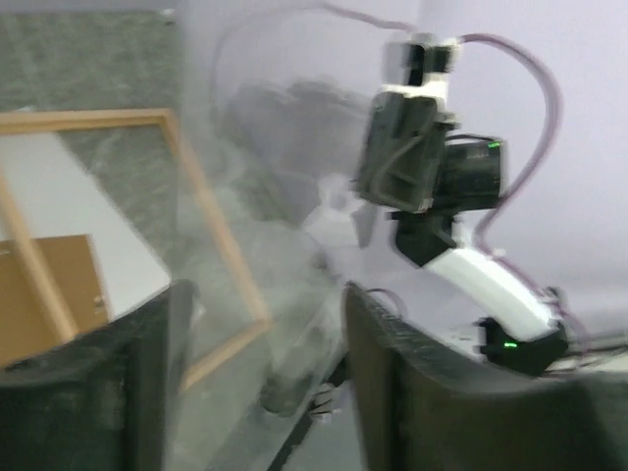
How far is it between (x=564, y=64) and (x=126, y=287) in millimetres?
750

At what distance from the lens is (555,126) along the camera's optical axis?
725mm

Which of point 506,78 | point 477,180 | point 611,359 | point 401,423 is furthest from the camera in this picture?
point 611,359

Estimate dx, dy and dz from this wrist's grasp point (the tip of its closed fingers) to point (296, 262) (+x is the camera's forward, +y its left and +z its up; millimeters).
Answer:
(773, 22, -40)

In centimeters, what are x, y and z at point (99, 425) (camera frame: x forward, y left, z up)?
(7.1, 3.7, -3.3)

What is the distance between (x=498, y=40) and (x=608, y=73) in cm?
16.6

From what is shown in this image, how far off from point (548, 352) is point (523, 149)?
1.220 ft

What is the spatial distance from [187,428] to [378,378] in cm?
58.3

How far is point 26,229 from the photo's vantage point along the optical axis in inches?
19.91

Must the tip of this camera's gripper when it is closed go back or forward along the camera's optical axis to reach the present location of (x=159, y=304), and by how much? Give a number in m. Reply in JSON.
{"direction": "back", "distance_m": 0.033}

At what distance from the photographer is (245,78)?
908 mm

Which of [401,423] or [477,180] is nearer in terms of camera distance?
[401,423]

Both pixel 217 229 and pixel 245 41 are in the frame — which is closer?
pixel 217 229

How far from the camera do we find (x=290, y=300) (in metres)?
0.861

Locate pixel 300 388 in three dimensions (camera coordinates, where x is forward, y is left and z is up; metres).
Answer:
(0.764, 0.025, -0.276)

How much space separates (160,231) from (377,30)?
518mm

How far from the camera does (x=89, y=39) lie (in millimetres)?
695

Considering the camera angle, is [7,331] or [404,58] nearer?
[404,58]

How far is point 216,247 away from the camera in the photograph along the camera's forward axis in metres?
0.751

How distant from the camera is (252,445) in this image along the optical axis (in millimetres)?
659

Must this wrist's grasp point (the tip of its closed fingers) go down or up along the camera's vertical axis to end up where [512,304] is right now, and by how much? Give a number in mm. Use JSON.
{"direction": "down", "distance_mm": 67}

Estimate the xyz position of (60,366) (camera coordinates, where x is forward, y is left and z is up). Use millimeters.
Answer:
(71, 45, -23)

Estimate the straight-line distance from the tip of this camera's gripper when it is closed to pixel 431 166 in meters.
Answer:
0.279

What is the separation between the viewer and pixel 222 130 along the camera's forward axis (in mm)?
881

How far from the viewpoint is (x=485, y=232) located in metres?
0.848

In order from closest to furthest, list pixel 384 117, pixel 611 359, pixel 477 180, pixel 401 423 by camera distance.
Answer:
pixel 401 423, pixel 384 117, pixel 477 180, pixel 611 359

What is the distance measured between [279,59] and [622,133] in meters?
0.614
